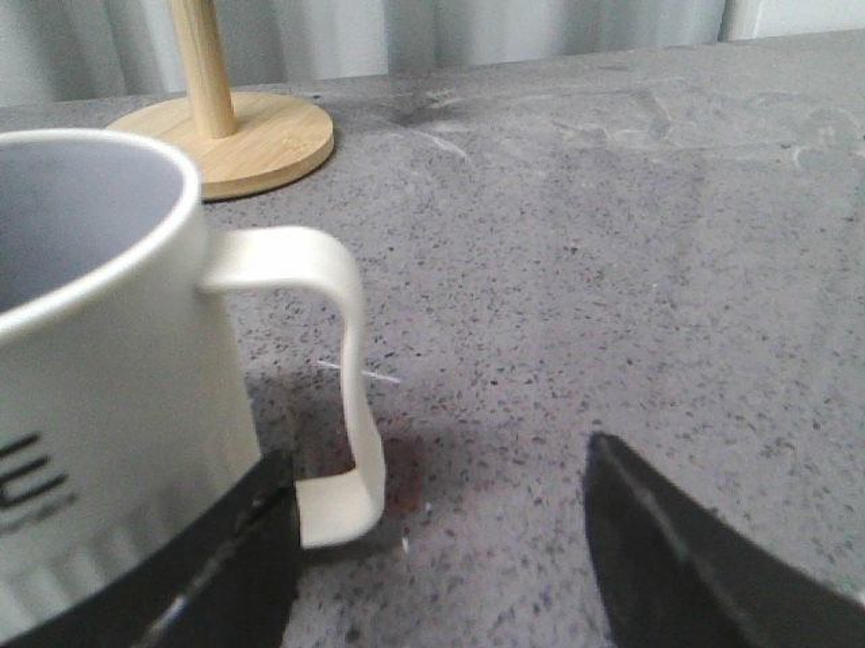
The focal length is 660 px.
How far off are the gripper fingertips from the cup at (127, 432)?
0.053 meters
